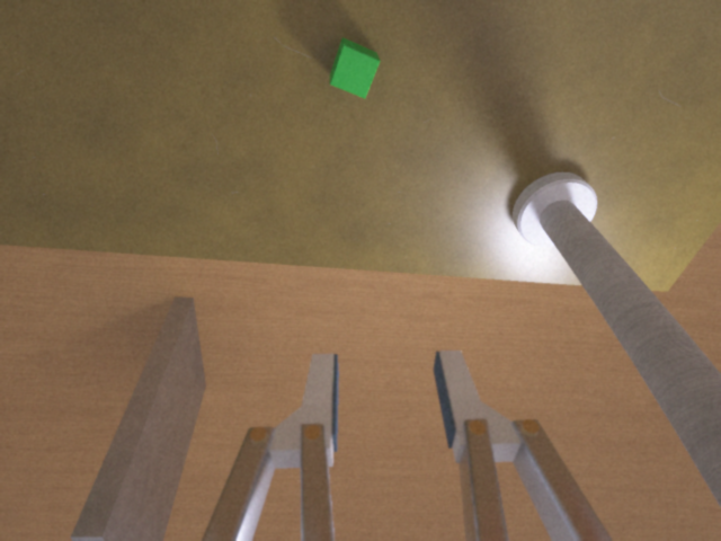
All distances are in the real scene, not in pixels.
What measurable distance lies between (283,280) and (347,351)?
0.460 metres

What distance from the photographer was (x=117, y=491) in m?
1.005

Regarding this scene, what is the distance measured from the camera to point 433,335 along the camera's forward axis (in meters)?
1.756

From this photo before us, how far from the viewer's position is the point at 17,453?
6.958 ft

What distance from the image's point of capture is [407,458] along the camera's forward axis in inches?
93.38

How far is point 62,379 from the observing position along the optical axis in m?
1.793

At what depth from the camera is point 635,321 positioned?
32.2cm

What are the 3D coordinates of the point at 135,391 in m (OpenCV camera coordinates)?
(-0.651, 0.351, 1.219)

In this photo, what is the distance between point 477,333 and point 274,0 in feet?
5.225

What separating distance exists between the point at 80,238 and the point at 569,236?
54.0cm

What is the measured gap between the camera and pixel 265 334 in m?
1.695

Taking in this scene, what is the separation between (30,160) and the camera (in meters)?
0.429

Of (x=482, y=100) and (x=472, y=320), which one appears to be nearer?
(x=482, y=100)

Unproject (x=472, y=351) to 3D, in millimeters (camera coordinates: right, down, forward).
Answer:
(488, 351, 1833)

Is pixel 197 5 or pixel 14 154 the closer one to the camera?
pixel 197 5

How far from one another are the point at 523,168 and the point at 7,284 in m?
1.743

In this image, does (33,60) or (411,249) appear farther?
(411,249)

